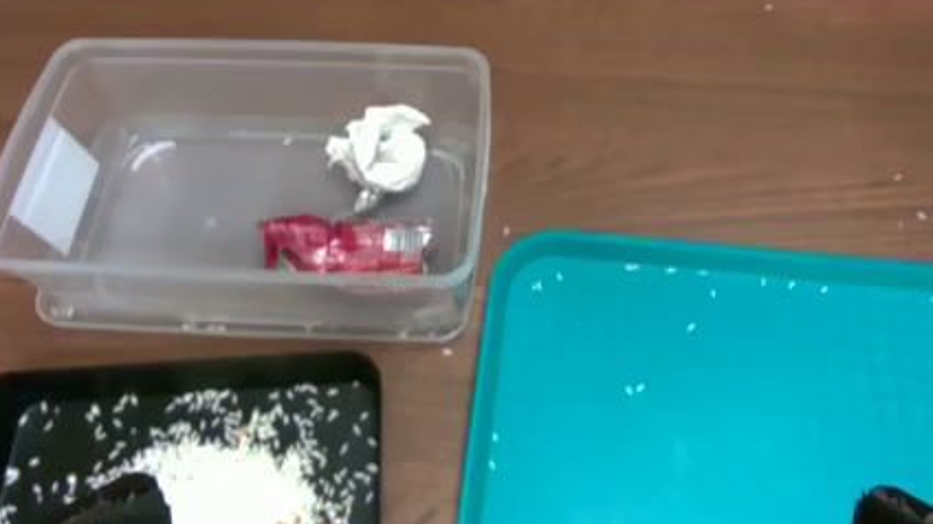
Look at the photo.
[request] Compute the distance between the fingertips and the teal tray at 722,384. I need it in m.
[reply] The fingertips are 0.43 m from the teal tray at 722,384.
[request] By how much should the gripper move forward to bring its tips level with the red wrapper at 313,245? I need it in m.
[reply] Close to 0.39 m.
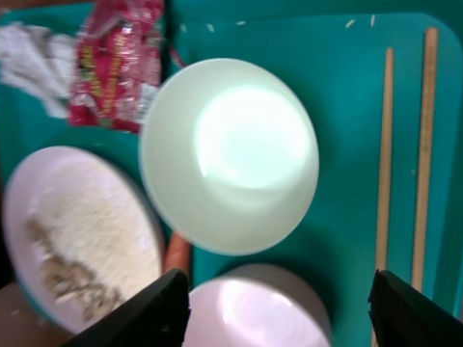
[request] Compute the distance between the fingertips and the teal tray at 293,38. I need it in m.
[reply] The fingertips are 0.17 m from the teal tray at 293,38.
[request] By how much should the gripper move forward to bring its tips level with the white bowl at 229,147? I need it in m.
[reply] Close to 0.15 m.
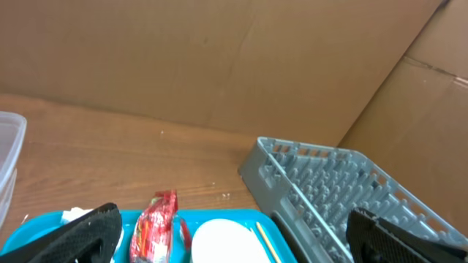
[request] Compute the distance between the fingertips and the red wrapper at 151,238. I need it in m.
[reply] The fingertips are 0.30 m from the red wrapper at 151,238.
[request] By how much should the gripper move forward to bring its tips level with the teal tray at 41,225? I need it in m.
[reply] Close to 0.15 m.
